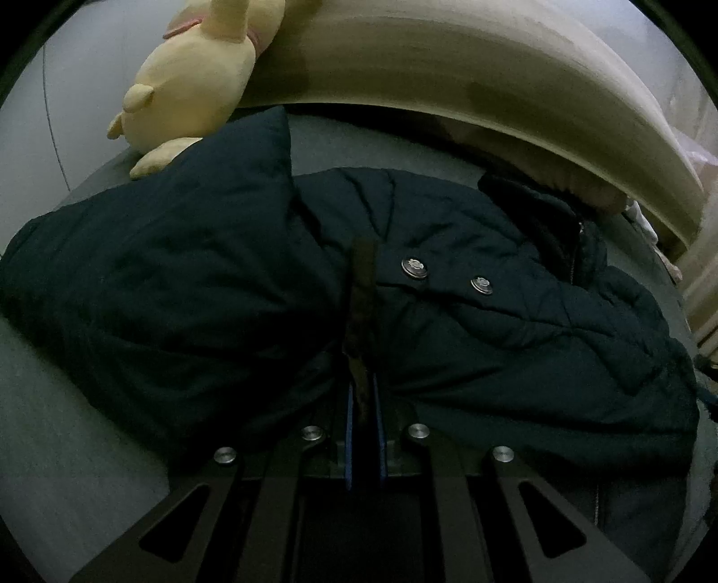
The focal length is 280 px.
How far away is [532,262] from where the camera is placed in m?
0.181

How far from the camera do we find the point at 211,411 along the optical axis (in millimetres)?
82

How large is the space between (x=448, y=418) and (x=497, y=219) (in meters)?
0.173

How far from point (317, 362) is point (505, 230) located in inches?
7.28

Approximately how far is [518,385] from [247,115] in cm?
48.8

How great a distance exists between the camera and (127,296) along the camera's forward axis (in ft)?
0.254

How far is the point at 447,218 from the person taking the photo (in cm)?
18.6

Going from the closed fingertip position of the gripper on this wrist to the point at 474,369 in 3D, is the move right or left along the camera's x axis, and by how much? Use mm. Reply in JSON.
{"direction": "right", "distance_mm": 54}

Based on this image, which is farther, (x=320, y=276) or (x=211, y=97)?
(x=211, y=97)

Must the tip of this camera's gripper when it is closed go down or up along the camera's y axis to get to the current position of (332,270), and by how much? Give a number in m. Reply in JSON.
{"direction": "up", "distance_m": 0.052}

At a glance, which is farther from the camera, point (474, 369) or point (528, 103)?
point (528, 103)

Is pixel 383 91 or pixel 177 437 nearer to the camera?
pixel 177 437

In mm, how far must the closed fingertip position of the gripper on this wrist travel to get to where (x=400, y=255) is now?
69

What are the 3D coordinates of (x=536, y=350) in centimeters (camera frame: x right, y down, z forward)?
(10.0, 2.3, 12.9)

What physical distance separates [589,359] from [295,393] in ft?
0.547

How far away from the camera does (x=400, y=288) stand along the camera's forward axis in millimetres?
129

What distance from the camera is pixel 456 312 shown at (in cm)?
13.3

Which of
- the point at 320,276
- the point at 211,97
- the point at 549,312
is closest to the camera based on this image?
the point at 320,276

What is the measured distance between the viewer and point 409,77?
0.285m

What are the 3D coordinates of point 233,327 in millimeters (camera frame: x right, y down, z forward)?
(-44, 7, 90)

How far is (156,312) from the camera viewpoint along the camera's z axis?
0.261ft

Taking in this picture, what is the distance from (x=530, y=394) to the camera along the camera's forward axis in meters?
0.112

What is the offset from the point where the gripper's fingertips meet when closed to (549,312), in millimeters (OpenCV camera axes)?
(119, -33, 10)

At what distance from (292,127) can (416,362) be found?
14.03 inches

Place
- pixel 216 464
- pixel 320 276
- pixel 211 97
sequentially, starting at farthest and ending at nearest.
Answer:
pixel 211 97 → pixel 320 276 → pixel 216 464

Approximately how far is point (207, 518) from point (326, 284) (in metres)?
0.097

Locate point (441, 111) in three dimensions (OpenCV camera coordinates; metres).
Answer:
(0.124, -0.292, 0.317)
